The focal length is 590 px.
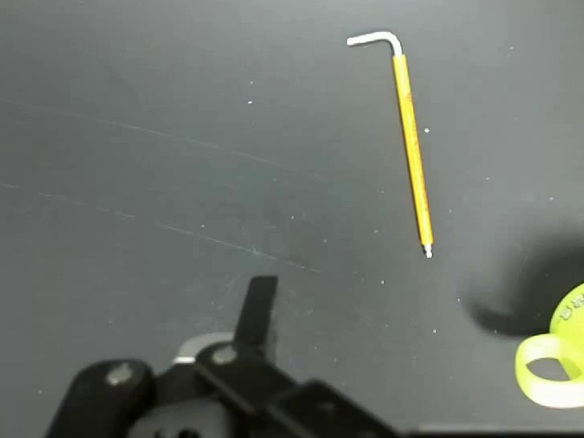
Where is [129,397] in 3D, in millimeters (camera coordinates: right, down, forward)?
(-27, 30, 102)

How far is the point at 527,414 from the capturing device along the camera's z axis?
457mm

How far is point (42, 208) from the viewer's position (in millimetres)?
441

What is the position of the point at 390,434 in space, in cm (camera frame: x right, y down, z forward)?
(1.4, 3.2, 8.5)

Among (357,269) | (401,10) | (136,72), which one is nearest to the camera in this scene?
(401,10)

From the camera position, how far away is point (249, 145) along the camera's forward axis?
0.413 m

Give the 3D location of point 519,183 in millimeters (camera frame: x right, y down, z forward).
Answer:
(159, -25, 403)

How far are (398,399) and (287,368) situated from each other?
3.65 inches

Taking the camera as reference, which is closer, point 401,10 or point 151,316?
point 401,10

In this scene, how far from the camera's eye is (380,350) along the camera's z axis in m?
0.451

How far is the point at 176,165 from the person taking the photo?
0.422 meters

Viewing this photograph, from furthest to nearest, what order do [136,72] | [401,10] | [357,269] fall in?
[357,269] → [136,72] → [401,10]

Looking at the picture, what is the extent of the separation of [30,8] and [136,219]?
0.505 feet

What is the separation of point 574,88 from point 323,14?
173mm

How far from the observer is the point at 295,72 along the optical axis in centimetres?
39.6

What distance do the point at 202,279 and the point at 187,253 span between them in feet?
0.074

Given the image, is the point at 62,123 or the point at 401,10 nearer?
the point at 401,10

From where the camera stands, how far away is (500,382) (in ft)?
1.477

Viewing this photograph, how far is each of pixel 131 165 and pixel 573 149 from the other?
308 millimetres

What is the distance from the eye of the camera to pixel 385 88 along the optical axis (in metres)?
0.393

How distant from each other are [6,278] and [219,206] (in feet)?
0.579

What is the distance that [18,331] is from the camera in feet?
1.559

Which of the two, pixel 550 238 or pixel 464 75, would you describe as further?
pixel 550 238
